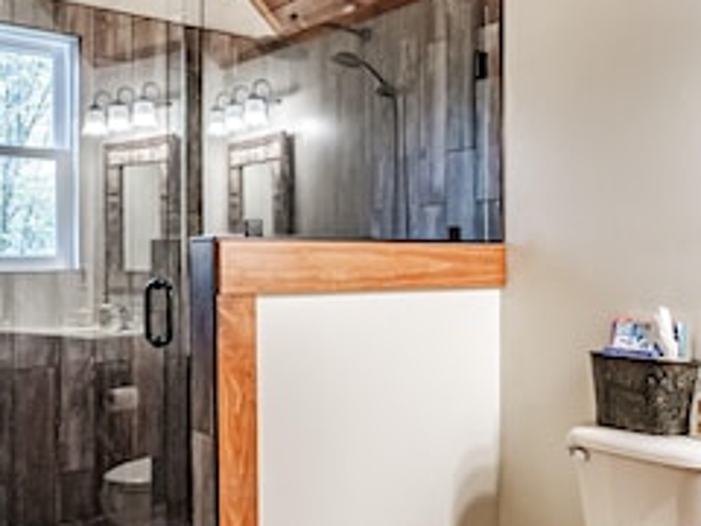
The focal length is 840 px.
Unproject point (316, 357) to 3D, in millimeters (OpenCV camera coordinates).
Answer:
(-91, 268, 2371)

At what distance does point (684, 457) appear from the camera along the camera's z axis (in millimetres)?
1923

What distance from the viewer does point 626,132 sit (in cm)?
238

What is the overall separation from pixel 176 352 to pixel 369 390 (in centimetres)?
57

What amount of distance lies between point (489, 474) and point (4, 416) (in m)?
1.54

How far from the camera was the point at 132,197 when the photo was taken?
2516mm

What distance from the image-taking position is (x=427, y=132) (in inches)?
115

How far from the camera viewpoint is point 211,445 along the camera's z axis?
2.21 metres

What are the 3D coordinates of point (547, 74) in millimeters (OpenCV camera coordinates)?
(629, -598, 2624)

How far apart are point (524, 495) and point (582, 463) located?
2.00ft

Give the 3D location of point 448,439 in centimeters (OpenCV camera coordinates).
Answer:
(32, 56, 265)

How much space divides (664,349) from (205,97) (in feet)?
5.18

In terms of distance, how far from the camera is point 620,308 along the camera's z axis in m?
2.40

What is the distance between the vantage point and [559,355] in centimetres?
259

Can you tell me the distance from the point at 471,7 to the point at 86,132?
1360 mm

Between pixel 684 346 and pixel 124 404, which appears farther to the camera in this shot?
pixel 124 404

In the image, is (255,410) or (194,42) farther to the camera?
(194,42)

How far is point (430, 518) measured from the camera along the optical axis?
103 inches

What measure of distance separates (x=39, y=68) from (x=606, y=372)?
1783 mm

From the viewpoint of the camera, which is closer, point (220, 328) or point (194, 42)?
point (220, 328)

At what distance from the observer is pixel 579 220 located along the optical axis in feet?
8.25
